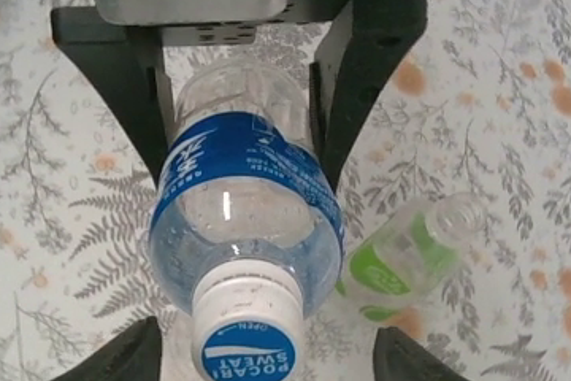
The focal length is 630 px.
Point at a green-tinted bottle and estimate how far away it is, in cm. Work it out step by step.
Position in the image: (406, 262)
Edges: (384, 224), (443, 282)
Size in pixels = √((443 − 384)² + (282 − 224)²) = 83 px
Real size ≈ 5.6 cm
Distance from the camera = focal length × real size / size in pixels = 630 × 5.6 / 83 = 42.5 cm
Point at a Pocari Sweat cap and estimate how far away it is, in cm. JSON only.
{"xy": [248, 346], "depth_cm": 16.0}
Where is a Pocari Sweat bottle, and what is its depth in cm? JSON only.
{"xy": [240, 207], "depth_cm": 18.1}
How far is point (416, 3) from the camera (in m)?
0.180
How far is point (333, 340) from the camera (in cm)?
50.6
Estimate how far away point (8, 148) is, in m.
0.476
